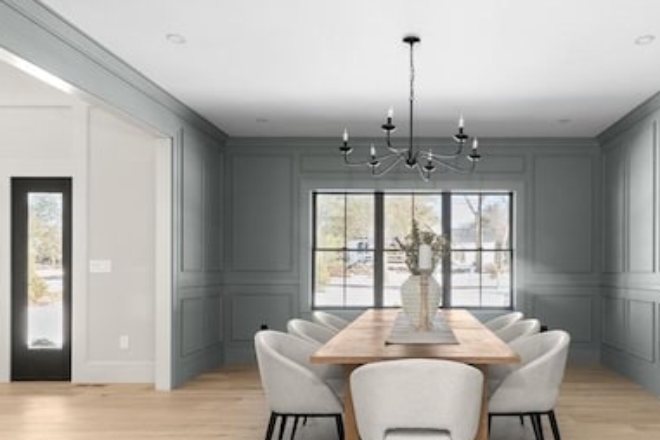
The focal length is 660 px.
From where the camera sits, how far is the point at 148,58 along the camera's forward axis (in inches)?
209

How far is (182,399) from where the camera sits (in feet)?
19.1

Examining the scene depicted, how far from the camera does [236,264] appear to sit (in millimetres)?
8056

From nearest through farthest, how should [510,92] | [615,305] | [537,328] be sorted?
[537,328] → [510,92] → [615,305]

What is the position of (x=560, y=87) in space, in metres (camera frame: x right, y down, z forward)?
(2.00, -1.15, 5.67)

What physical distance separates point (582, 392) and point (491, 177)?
2.95 m

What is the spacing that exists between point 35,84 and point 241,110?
1.80m

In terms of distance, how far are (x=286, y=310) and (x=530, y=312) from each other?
2.91m

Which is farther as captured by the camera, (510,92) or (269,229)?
(269,229)

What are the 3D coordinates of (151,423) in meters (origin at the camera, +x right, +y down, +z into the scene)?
(-1.28, 1.48, 4.92)

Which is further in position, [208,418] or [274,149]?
[274,149]

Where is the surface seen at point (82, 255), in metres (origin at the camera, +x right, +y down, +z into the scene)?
(-2.37, 0.36, 6.77)

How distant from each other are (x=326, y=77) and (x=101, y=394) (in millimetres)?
3420

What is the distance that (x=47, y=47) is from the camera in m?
4.39

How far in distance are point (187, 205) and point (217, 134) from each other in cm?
121

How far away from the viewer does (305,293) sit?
313 inches

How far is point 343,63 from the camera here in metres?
5.22

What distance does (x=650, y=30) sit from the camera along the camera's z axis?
4.27 m

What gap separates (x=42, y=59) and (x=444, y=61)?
2706 millimetres

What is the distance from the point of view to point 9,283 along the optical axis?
6734 millimetres

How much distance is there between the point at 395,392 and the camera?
8.58ft

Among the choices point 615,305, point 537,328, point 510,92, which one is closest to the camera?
point 537,328

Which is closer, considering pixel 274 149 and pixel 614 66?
pixel 614 66
